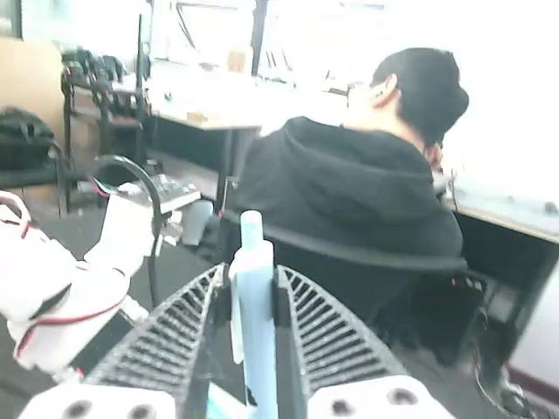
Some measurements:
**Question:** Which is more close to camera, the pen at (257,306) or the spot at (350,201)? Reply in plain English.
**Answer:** Going with the pen at (257,306).

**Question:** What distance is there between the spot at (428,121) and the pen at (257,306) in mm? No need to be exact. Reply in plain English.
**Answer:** The distance is about 749 millimetres.

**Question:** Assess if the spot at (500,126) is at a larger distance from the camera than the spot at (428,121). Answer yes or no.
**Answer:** yes

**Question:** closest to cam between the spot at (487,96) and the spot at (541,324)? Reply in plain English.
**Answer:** The nearer one is the spot at (541,324).

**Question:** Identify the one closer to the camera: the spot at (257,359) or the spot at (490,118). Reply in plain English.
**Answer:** The spot at (257,359), it seems.

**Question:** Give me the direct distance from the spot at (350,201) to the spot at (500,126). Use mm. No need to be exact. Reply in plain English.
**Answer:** Close to 1500 millimetres.

